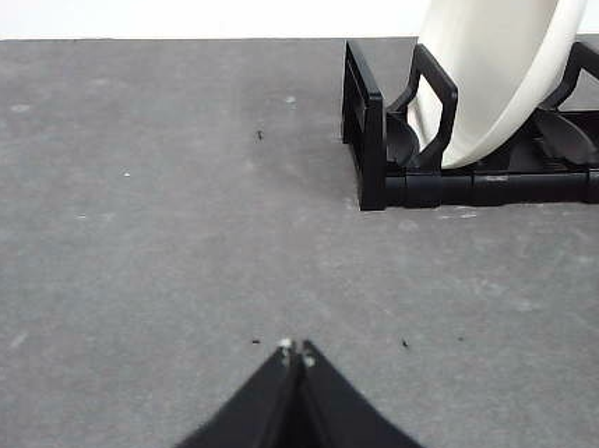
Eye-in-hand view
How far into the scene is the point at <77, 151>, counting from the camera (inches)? 18.8 in.
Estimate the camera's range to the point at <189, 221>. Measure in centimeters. 39.7 cm.
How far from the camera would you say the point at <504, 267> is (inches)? 14.2 in.
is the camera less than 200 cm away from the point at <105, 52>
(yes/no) Yes.
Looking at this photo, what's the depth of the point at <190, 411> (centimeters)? 27.1 cm.
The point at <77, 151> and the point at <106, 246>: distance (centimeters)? 13.5 cm.
